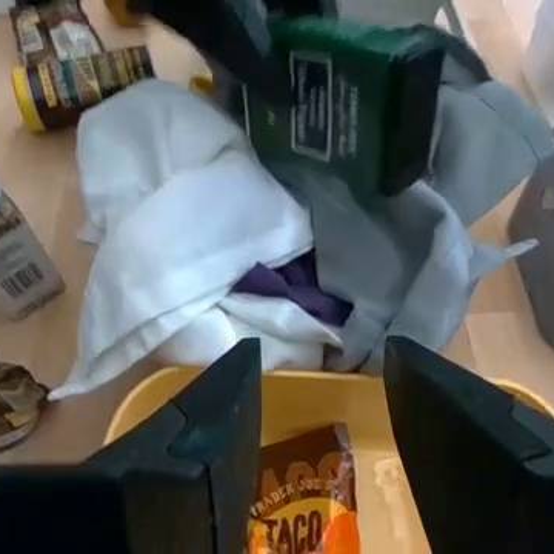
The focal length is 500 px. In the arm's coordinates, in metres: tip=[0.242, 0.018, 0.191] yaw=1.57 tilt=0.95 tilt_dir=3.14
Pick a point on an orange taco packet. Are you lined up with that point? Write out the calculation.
Orange taco packet: at (297, 516)
Spot straight below the gripper: (289, 504)
Offset right in the picture ≈ 0.004 m
Offset up in the picture ≈ -0.006 m
Picture right, in the arm's axes = (cos(yaw), sin(yaw)) = (cos(1.57), sin(1.57)) = (0.001, 1.000)
Picture up, in the arm's axes = (-sin(yaw), cos(yaw)) = (-1.000, 0.001)
Move = offset right × picture right + offset up × picture up = 0.004 × (0.001, 1.000) + (-0.006) × (-1.000, 0.001) = (0.006, 0.004) m
New position = tip + move = (0.242, 0.018) + (0.006, 0.004) = (0.248, 0.022) m
Distance to move = √(0.006² + 0.004²) = 0.007 m
Lined up (within 0.02 m)? 0.007 < 0.02, so yes
